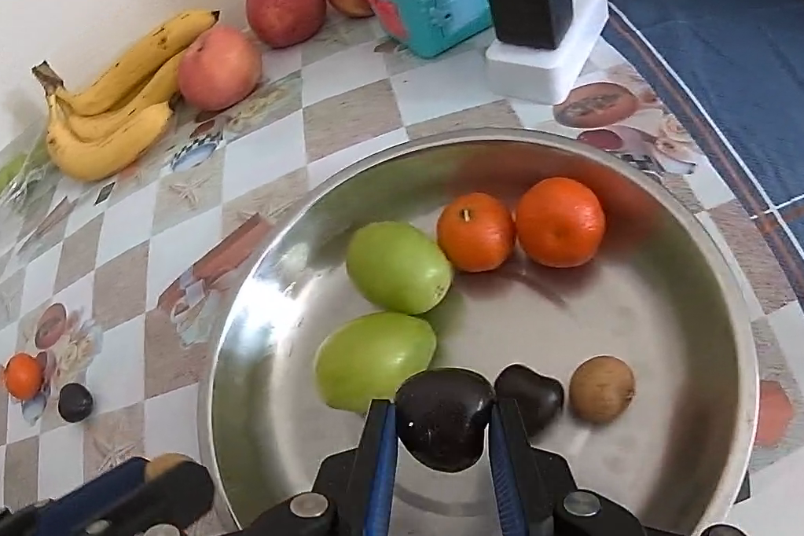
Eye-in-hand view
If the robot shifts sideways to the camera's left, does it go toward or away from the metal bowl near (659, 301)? away from
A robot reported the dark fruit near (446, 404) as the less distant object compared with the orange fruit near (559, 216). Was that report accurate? yes
